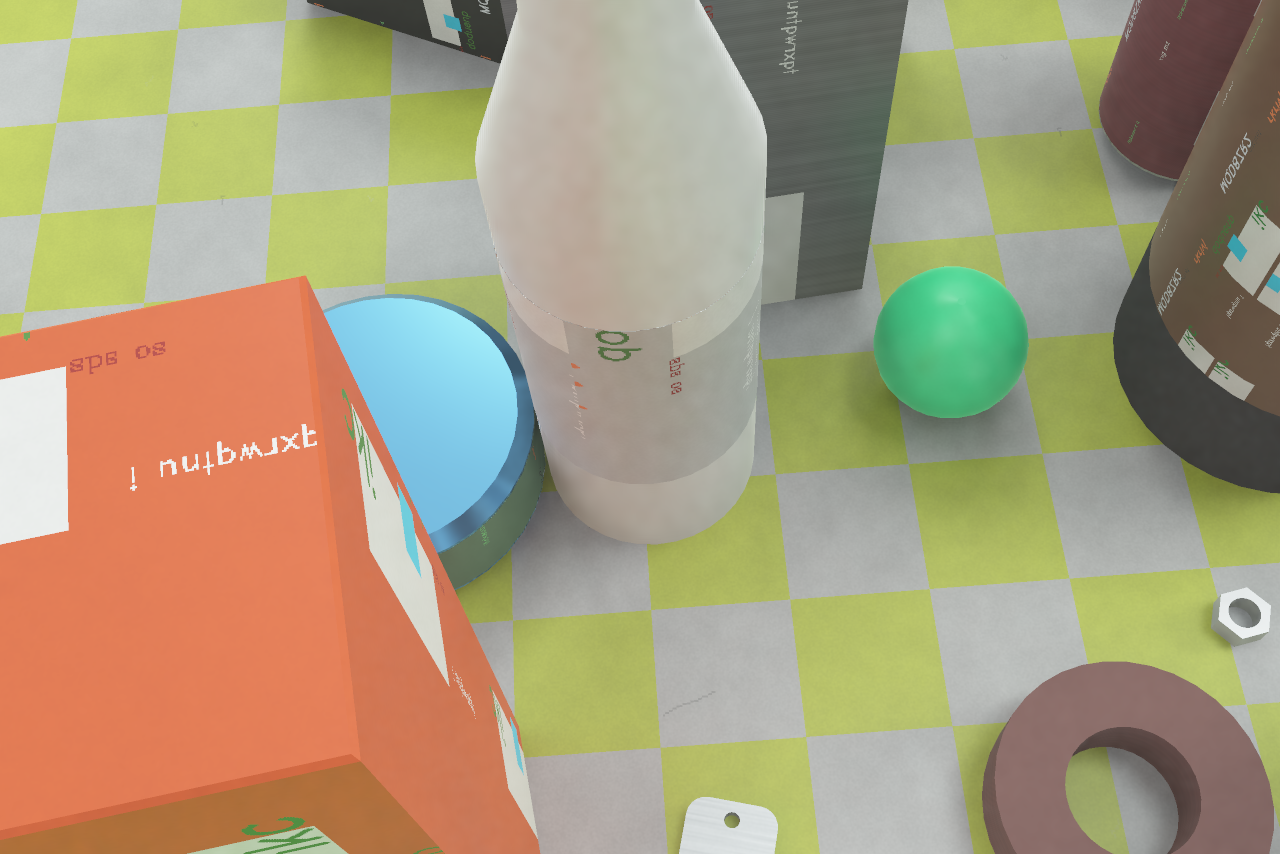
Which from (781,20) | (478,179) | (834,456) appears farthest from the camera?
(834,456)

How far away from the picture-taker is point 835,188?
0.38 meters

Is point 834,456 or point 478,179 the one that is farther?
point 834,456

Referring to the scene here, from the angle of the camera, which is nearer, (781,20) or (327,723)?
(327,723)

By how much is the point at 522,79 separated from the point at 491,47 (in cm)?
23.1

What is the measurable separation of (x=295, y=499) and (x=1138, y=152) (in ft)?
1.14

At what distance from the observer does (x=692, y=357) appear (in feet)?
1.01

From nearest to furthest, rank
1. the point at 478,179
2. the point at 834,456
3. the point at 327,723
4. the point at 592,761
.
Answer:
the point at 327,723
the point at 478,179
the point at 592,761
the point at 834,456

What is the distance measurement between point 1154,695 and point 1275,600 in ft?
0.18

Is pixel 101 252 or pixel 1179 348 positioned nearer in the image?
pixel 1179 348

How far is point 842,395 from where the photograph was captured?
0.41m

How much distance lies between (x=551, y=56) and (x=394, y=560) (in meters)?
0.09

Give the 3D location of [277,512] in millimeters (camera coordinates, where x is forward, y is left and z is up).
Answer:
(165, 43, -10)

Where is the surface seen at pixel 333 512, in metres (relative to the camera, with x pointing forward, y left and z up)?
(0.166, 0.036, -0.010)

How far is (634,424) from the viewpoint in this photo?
0.33 m

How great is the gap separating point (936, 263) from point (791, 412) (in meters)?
0.07

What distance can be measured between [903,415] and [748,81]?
0.12m

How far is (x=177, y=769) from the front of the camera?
15.1cm

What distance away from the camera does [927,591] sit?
384 millimetres

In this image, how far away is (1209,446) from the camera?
385 millimetres

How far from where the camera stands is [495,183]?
0.903ft

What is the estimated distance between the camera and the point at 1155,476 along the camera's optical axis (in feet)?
1.30

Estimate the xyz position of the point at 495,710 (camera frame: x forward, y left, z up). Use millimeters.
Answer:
(316, 33, -64)
